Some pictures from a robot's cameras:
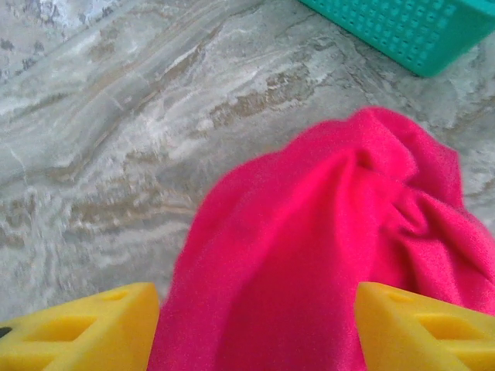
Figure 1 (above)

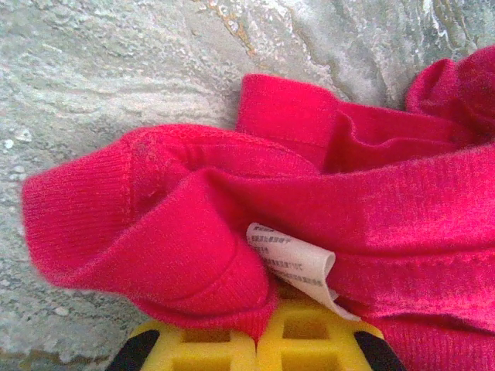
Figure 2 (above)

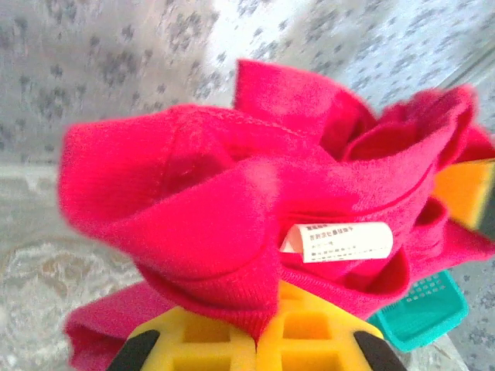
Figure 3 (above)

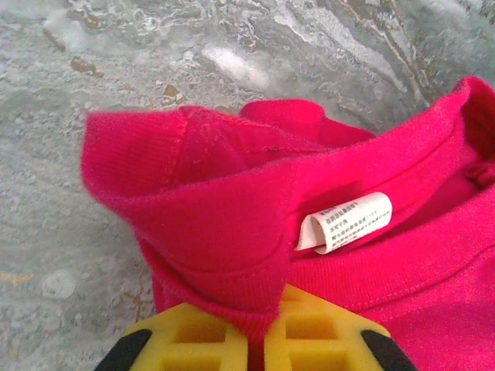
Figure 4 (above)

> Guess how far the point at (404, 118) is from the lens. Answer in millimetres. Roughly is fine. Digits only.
171
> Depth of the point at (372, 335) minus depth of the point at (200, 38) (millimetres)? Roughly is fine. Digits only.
-74
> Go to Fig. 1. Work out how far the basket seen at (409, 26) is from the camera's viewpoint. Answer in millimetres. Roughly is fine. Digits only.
273
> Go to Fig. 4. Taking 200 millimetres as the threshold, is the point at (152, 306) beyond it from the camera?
no
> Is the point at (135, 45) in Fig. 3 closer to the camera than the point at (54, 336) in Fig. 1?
no
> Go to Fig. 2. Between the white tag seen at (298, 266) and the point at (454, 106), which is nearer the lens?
white tag seen at (298, 266)
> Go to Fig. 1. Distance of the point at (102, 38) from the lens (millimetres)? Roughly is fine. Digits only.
350
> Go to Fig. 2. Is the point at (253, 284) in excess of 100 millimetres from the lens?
no
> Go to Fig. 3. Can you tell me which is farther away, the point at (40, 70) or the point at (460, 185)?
point at (40, 70)
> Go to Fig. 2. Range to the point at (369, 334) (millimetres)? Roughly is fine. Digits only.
62
